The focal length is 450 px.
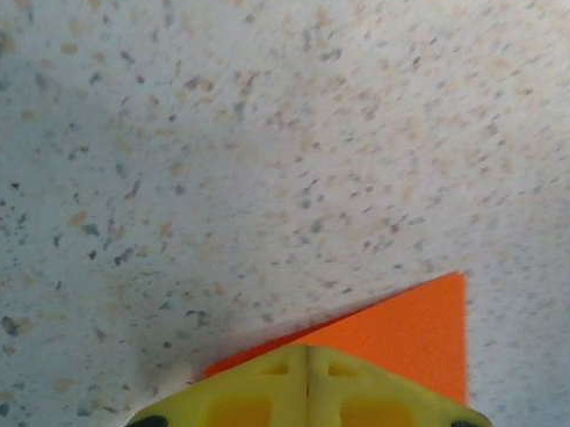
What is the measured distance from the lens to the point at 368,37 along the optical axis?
0.12m

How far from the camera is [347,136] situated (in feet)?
0.40

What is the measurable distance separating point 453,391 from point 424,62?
0.332ft

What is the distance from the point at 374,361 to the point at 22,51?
10.5 cm

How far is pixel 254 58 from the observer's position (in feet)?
0.34

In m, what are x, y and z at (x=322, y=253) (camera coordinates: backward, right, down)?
(-0.119, 0.010, 0.011)

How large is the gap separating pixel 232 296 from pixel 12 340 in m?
0.04

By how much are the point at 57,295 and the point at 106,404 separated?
0.97 inches

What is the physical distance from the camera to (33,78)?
80 mm

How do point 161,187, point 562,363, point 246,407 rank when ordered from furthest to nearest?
point 562,363, point 161,187, point 246,407

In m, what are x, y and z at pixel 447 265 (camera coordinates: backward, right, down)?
(-0.149, 0.054, 0.017)

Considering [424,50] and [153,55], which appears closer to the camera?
[153,55]

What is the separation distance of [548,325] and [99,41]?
0.20 m

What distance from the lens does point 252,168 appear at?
0.11 metres

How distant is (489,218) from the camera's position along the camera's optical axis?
16.1 cm

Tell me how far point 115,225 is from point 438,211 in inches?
3.89

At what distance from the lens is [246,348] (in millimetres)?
109

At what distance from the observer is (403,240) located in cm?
13.6

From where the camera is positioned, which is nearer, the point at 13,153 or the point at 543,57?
the point at 13,153

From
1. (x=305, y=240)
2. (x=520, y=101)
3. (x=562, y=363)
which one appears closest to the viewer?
(x=305, y=240)

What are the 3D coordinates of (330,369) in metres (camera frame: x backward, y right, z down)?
(-0.081, 0.008, 0.028)

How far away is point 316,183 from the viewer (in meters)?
0.12

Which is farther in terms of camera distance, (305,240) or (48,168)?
(305,240)
